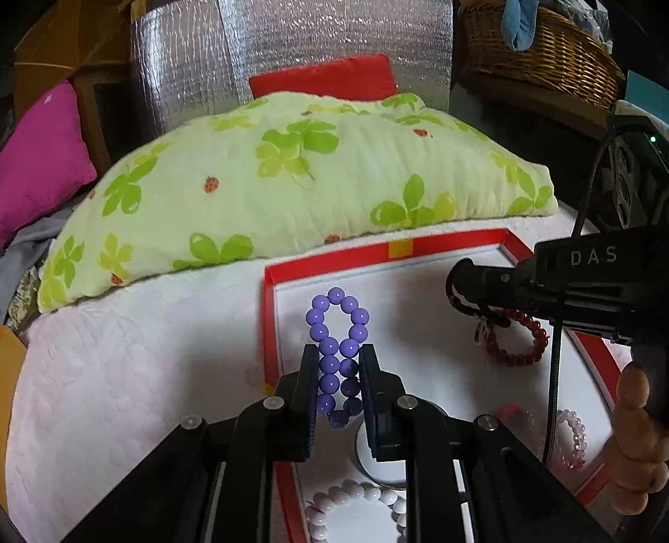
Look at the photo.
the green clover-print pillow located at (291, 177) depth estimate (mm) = 268
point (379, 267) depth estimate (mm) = 248
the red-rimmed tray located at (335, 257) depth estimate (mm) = 237
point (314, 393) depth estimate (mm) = 89
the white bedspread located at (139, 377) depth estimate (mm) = 174
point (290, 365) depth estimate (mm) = 181
